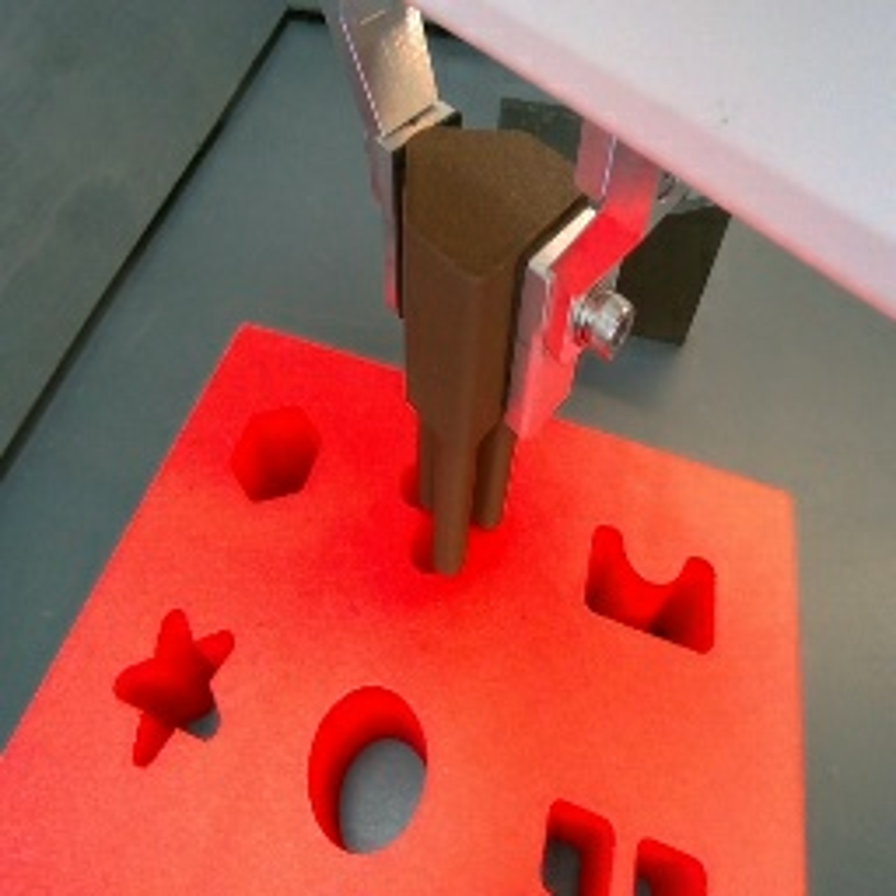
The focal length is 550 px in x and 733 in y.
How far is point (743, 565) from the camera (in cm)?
18.8
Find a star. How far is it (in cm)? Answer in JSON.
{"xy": [169, 677], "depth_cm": 19.1}
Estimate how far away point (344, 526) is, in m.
0.199
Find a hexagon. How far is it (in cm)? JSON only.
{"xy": [278, 446], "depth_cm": 23.4}
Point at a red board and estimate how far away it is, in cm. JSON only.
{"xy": [246, 561], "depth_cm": 19.3}
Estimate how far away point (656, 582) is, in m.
0.186
